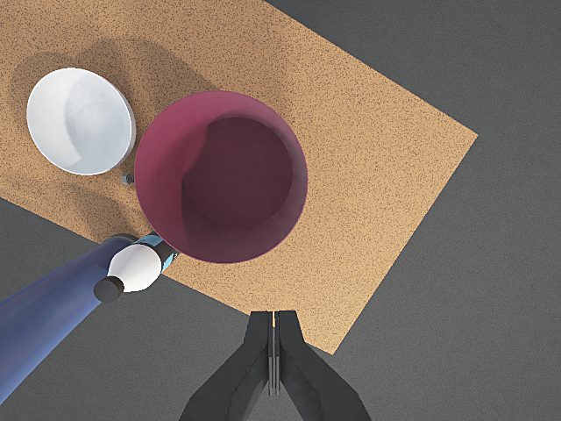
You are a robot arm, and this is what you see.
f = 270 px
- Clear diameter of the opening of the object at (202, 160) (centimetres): 22.2
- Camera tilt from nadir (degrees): 12
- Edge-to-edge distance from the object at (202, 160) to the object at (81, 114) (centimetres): 6.8
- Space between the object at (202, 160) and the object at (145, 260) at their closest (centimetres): 4.3
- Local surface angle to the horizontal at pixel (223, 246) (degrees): 87
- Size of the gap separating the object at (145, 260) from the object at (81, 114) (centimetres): 12.2
